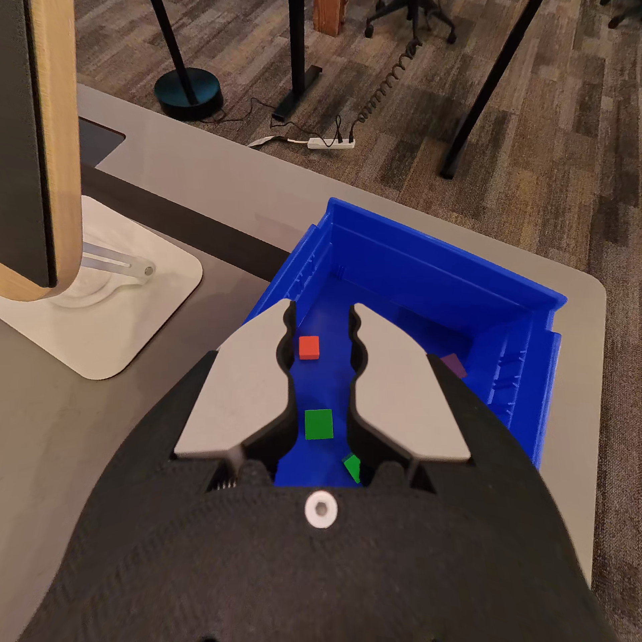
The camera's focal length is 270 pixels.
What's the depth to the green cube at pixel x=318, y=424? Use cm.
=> 24.2
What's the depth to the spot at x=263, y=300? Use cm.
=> 20.3
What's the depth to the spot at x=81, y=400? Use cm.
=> 26.6
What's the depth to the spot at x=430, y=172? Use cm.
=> 152.9
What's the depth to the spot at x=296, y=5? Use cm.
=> 132.6
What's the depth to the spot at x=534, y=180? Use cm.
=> 154.3
